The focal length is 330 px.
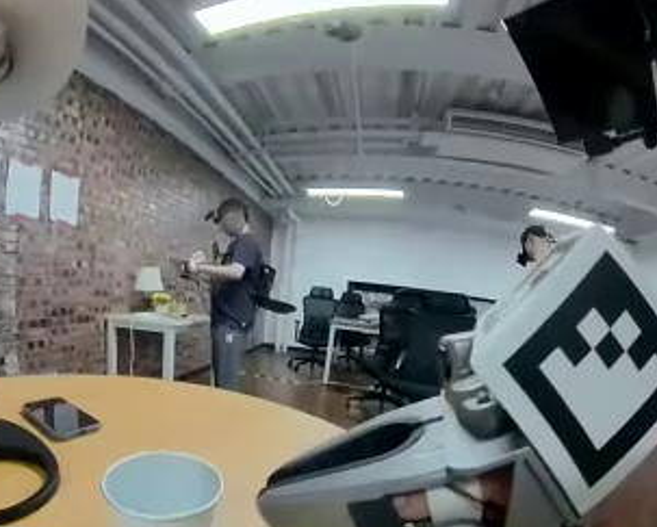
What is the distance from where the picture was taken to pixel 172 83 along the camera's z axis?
2.285m

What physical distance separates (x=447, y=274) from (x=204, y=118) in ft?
12.057

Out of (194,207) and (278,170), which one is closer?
(194,207)

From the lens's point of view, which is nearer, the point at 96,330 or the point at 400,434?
the point at 400,434

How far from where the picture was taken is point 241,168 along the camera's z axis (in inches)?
165.83

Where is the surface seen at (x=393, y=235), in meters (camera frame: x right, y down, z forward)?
(0.930, -0.412, 5.084)

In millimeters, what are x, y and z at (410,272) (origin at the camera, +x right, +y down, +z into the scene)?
(1173, 99, 4995)

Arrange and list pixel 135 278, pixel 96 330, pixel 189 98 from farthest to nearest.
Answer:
pixel 189 98, pixel 135 278, pixel 96 330

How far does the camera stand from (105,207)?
6.186ft

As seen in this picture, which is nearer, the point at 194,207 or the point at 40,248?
the point at 40,248

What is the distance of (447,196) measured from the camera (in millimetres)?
4985

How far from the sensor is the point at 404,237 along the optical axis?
5061 mm

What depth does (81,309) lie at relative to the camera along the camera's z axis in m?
1.624

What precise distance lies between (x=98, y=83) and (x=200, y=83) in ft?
2.407

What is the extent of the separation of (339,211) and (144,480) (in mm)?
5162

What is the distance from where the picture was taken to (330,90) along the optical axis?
3.169 metres

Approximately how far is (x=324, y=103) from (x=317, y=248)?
7.596 feet

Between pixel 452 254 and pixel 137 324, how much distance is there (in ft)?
14.110

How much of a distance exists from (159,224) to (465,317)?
7.998 ft

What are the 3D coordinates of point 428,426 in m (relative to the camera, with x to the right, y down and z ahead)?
(0.052, 0.074, 0.150)

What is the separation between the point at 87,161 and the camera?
173.5cm

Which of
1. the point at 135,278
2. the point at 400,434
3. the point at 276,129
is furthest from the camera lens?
the point at 276,129

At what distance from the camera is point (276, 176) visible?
431.8 centimetres
